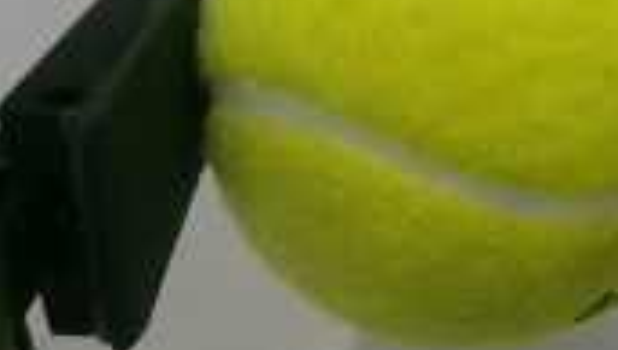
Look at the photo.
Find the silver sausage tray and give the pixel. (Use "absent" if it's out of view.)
absent
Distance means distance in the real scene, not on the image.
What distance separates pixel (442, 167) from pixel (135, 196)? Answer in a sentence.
I get 0.033 metres.
